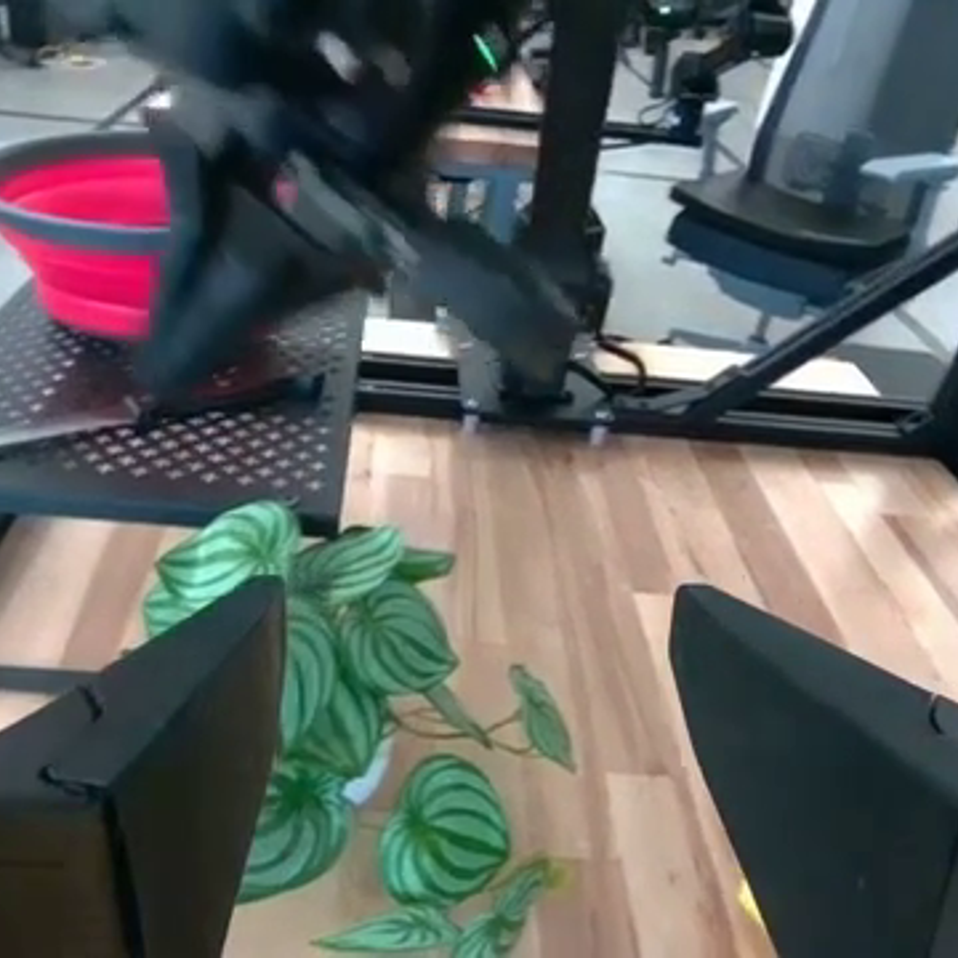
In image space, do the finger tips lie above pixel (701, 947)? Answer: yes
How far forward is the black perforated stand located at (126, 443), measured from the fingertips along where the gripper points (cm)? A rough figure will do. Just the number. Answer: 31
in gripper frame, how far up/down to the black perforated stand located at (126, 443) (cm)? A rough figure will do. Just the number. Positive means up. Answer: -7
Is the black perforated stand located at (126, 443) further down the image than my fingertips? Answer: no
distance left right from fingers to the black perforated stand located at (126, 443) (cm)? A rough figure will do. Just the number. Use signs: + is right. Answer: -15
